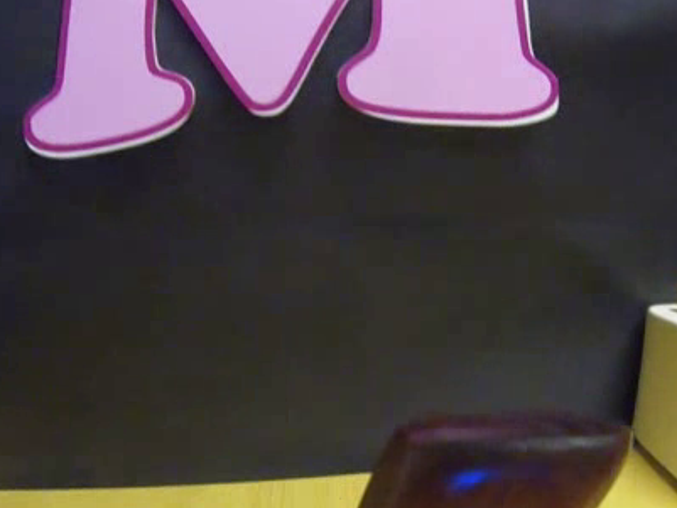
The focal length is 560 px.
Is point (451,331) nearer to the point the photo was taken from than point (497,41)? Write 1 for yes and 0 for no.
0
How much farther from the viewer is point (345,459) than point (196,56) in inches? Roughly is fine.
Something like 5 inches.
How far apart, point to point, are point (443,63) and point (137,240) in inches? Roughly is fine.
About 10 inches, straight-line.
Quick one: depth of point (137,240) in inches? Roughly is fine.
The depth is 14 inches.
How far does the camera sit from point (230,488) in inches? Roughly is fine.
It's 18 inches away.
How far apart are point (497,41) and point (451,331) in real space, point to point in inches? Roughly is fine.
Straight line: 10 inches.
